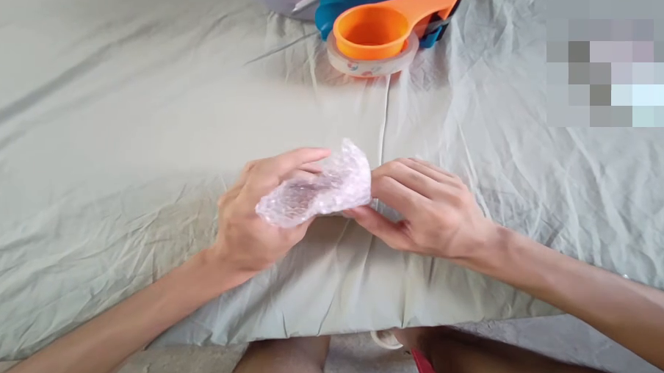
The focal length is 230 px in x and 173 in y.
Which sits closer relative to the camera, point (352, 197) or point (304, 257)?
point (352, 197)

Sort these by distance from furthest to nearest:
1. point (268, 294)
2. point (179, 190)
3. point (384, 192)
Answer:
point (179, 190) > point (268, 294) > point (384, 192)

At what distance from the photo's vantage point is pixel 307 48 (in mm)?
306

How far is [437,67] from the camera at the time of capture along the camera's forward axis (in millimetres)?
301

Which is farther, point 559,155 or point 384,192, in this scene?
point 559,155

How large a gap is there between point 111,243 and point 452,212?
31.8 cm

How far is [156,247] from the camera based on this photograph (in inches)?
8.96

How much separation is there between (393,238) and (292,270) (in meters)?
0.114

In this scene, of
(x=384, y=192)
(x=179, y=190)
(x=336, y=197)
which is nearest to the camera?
(x=336, y=197)

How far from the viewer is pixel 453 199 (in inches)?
5.97

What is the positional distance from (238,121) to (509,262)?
31.7cm

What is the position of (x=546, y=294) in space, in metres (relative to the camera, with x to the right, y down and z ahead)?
(0.163, 0.110, 0.183)

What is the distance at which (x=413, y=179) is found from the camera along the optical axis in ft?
0.508

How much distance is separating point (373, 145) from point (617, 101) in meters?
0.291

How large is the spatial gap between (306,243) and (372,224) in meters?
0.095

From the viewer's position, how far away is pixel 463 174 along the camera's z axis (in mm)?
260

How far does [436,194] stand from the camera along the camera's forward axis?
152 mm

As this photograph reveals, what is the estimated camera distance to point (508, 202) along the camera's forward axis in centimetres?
25.3

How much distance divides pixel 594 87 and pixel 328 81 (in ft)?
1.064

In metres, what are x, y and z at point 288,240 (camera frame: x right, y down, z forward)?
(-0.033, 0.054, 0.172)

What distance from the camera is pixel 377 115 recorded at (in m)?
0.277

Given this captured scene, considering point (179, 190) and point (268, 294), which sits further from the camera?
point (179, 190)

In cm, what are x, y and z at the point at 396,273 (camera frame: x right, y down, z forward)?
(6.3, 11.4, 22.7)
